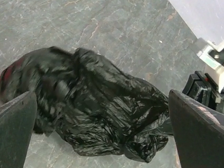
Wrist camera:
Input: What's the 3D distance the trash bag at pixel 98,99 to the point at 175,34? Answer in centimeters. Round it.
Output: ~42 cm
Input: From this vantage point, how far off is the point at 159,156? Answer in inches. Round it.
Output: ~20 in
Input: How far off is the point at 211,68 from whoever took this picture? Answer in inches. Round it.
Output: ~14 in
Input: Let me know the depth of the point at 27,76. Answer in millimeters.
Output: ~342 mm
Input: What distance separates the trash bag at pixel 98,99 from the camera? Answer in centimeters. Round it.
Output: ~35 cm
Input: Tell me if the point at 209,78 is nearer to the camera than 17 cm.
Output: no
